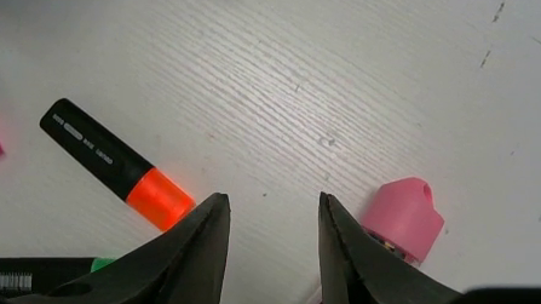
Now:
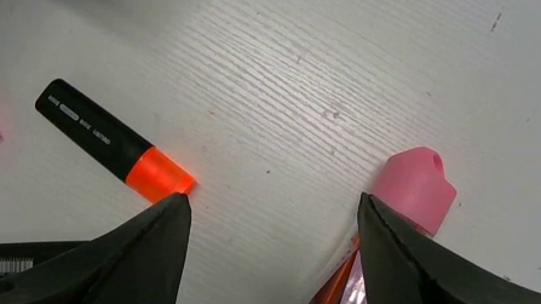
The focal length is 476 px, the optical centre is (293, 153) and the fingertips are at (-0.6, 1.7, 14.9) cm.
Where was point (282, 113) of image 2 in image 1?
[280, 138]
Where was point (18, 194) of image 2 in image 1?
[19, 209]
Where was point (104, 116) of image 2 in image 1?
[107, 137]
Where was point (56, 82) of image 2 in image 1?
[61, 102]
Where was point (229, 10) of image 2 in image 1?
[232, 38]
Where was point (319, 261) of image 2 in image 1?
[310, 284]
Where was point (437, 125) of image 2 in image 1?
[427, 155]
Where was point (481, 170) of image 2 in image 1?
[467, 199]
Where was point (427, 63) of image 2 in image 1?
[420, 96]
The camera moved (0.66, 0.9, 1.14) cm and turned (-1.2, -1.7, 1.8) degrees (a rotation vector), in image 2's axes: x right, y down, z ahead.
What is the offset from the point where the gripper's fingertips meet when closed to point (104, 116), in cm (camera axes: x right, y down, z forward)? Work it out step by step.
Same point in image 1: (107, 137)
Lens distortion: small
With the camera's turn undone = (107, 137) rotated by (1.2, 1.7, -1.8) degrees = (122, 133)
Parallax in x = 122 - 104 = 18 px
Pixels from centre = 122 - 293 = -171 px
Depth = (focal length * move right - pixels from centre * move ahead) / parallax = (476 * 0.66 - (-171) * 1.14) / 18 = (314.16 - (-194.94)) / 18 = 509.1 / 18 = 28.3 cm
Right of the camera = (x - centre x) * depth / focal length = (104 - 293) * 28.3 / 476 = -11.2 cm
Down from the camera = (y - centre y) * depth / focal length = (116 - 153) * 28.3 / 476 = -2.2 cm
Offset = (right, down, depth) - fingertips = (-11.2, -2.2, 28.3) - (-0.6, 1.7, 14.9) = (-10.6, -3.9, 13.4) cm
Is that point where the fingertips would close? no
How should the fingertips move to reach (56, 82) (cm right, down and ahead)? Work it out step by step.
Same point in image 1: (61, 102)
Lens distortion: small
With the camera's turn undone = (61, 102) rotated by (1.2, 1.7, -1.8) degrees = (76, 100)
Parallax in x = 76 - 56 = 20 px
Pixels from centre = 76 - 293 = -217 px
Depth = (focal length * move right - pixels from centre * move ahead) / parallax = (476 * 0.66 - (-217) * 1.14) / 20 = (314.16 - (-247.38)) / 20 = 561.54 / 20 = 28.1 cm
Right of the camera = (x - centre x) * depth / focal length = (56 - 293) * 28.1 / 476 = -14.0 cm
Down from the camera = (y - centre y) * depth / focal length = (82 - 153) * 28.1 / 476 = -4.2 cm
Offset = (right, down, depth) - fingertips = (-14.0, -4.2, 28.1) - (-0.6, 1.7, 14.9) = (-13.4, -5.9, 13.2) cm
Is that point where the fingertips would close? no
